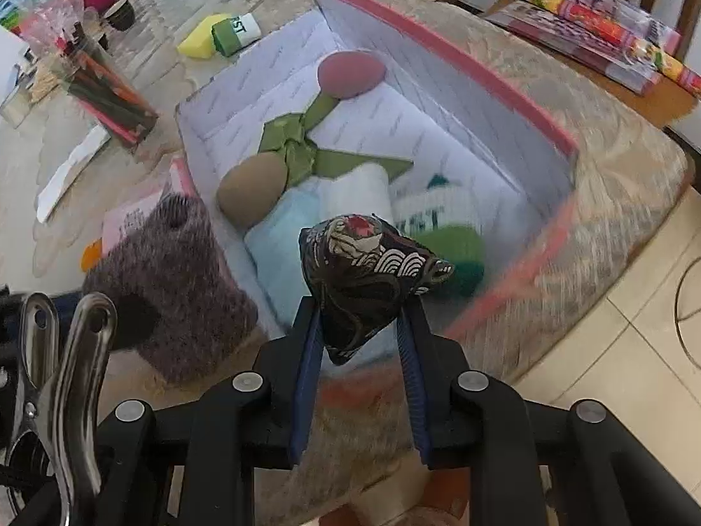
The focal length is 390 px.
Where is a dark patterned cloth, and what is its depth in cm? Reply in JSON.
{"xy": [360, 269], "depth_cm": 10.3}
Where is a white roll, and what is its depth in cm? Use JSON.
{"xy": [360, 191], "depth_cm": 21.9}
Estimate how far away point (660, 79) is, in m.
0.566
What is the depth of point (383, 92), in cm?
31.1
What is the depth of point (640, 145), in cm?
23.0
